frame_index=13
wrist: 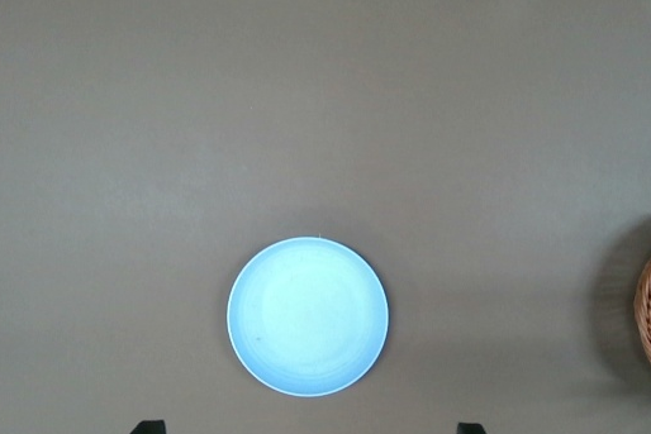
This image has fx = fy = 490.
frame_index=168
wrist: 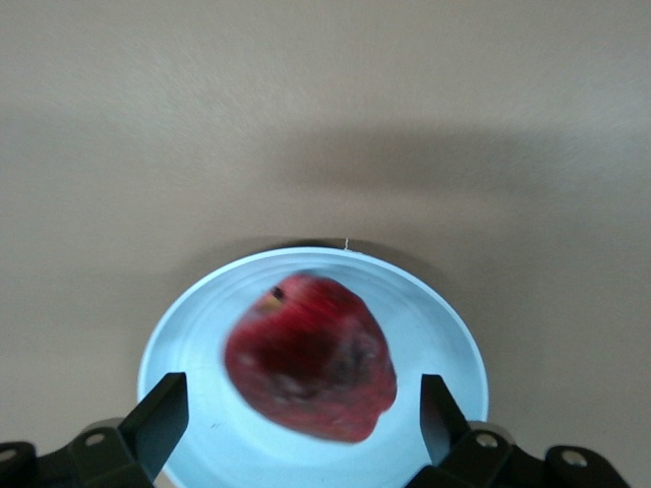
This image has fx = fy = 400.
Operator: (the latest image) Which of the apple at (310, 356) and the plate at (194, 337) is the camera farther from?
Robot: plate
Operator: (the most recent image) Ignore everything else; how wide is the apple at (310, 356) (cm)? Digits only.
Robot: 9.4
